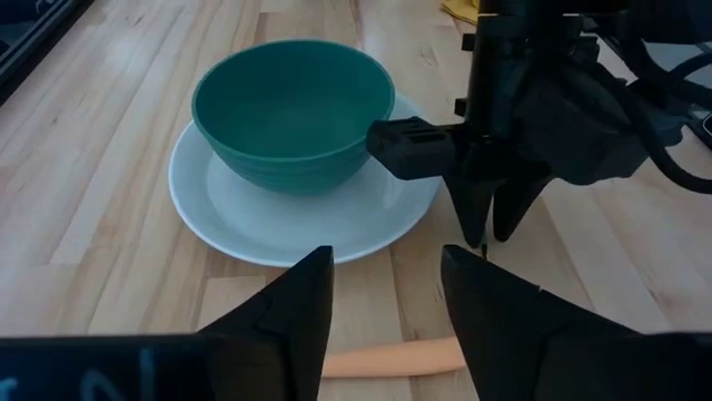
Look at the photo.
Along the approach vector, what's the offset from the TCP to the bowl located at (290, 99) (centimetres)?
24.3 centimetres
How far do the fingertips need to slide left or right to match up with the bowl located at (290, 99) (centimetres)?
7.3 centimetres to the left
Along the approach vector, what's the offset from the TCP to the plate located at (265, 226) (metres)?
0.161 metres
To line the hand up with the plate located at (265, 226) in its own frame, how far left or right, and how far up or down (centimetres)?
8.4 centimetres to the left / 5.6 centimetres down
